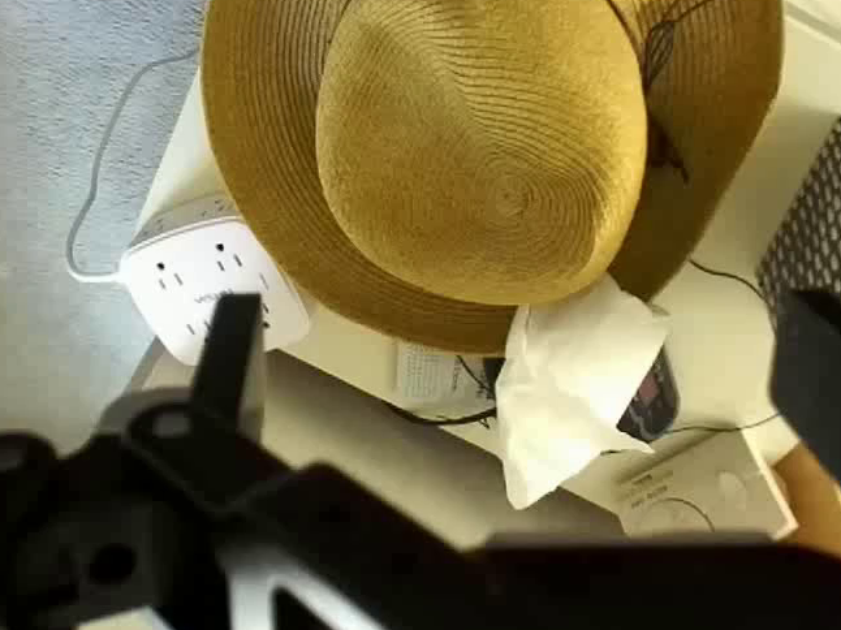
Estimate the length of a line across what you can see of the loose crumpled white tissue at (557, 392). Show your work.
Real size ≈ 7.4 cm
Edge pixels: (496, 379), (627, 408)
Size in the image = √((627 - 496)² + (408 - 379)²) = 134 px
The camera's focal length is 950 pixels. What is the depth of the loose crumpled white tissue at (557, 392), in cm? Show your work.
Distance from the camera = focal length · real size / size in the image = 950 · 7.4 / 134 = 52.5 cm
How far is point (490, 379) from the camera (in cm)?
59.9
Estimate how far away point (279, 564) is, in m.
0.089
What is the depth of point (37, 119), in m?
1.392
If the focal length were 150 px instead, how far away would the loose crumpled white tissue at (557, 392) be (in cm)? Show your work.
Distance from the camera = focal length · real size / size in the image = 150 · 7.4 / 134 = 8.3 cm
